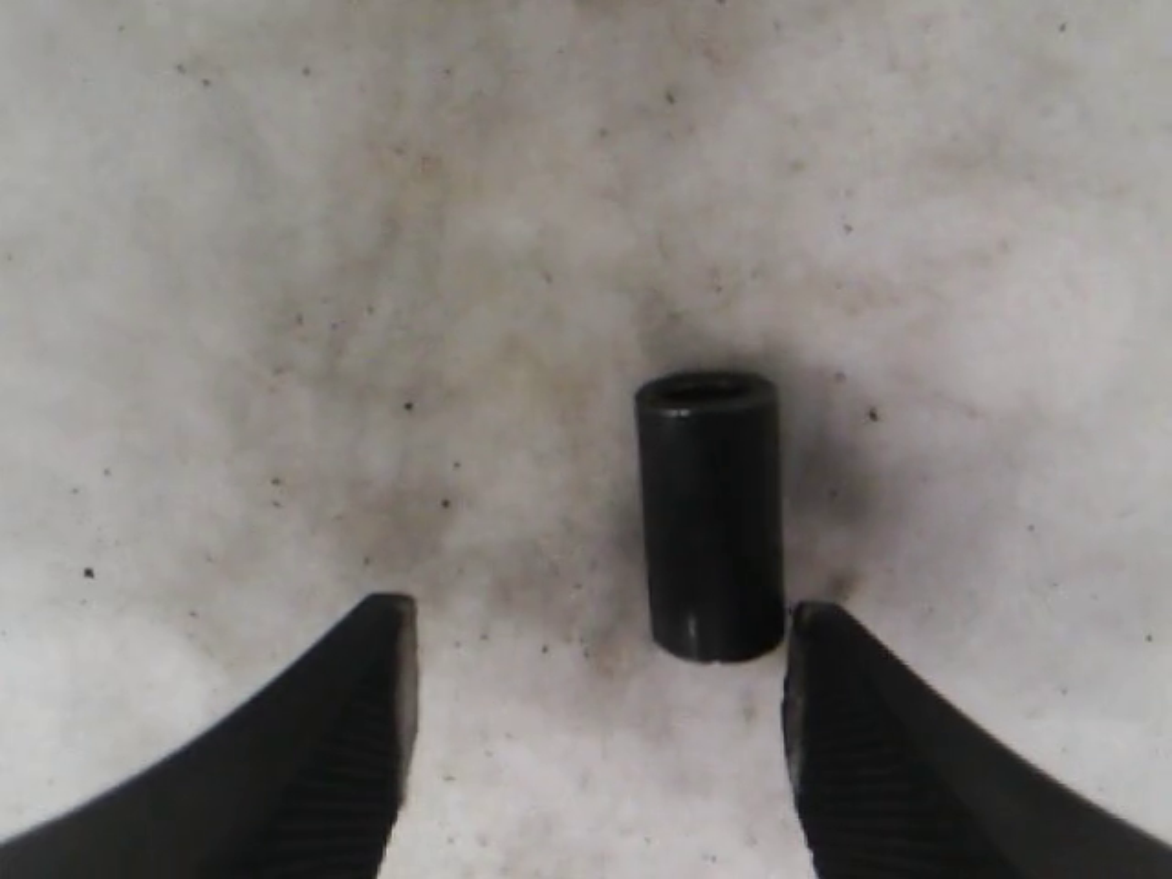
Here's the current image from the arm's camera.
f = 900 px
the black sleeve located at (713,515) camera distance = 11.1 cm.
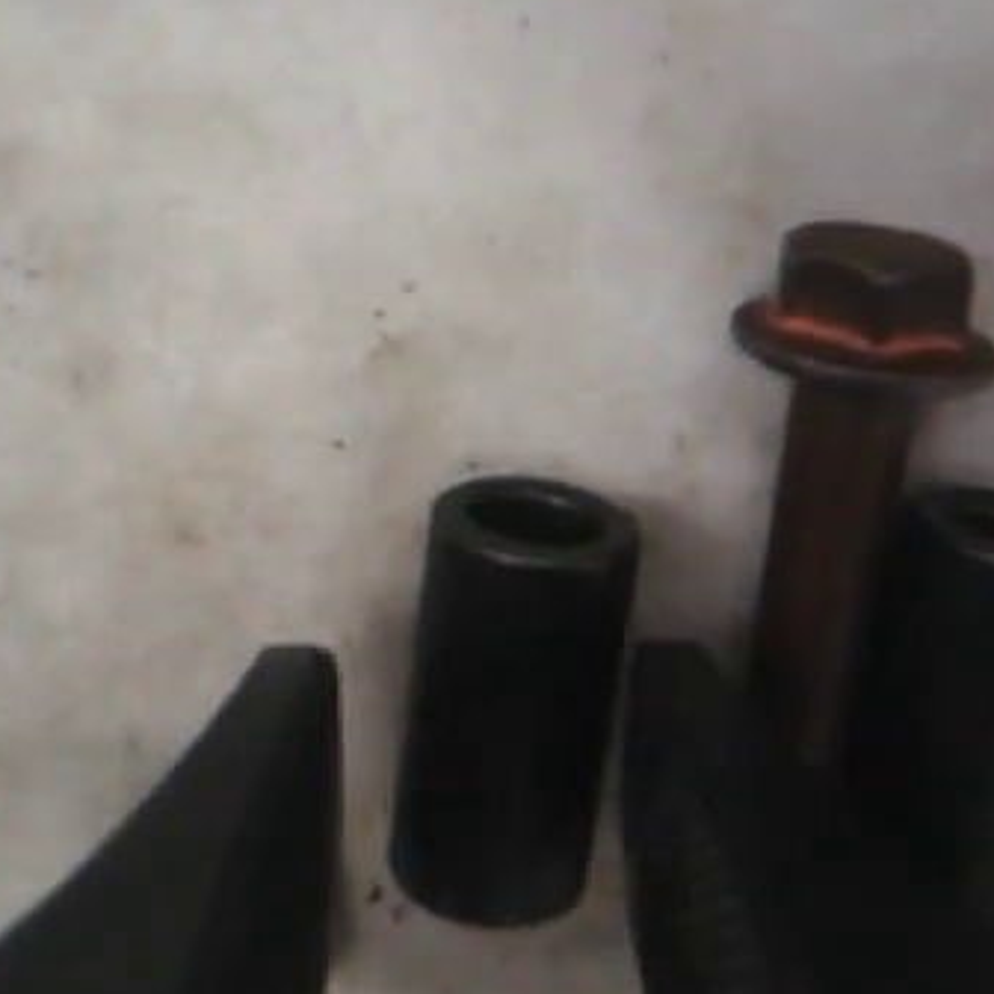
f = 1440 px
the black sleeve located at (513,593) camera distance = 11.3 cm.
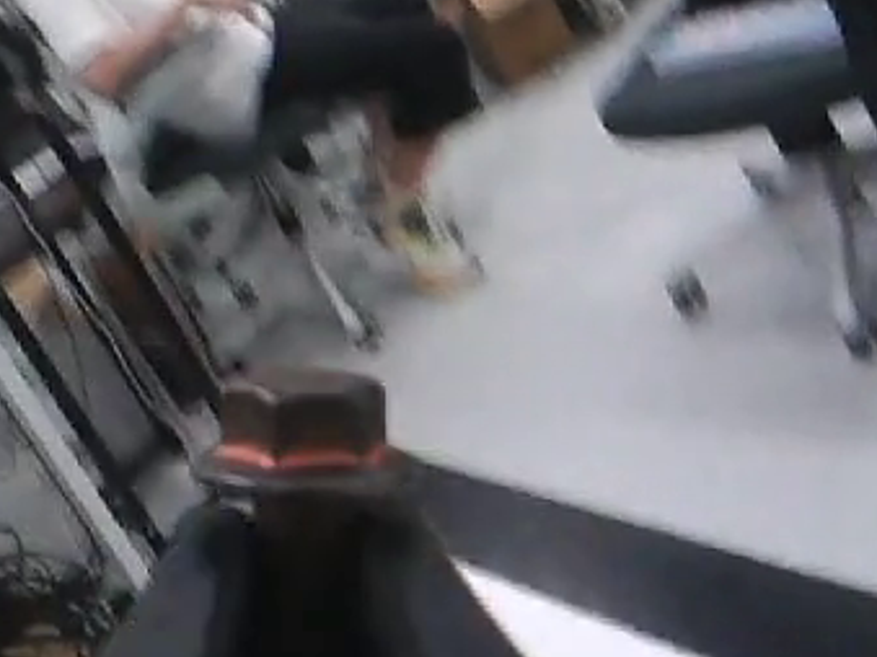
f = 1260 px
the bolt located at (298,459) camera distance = 10.9 cm.
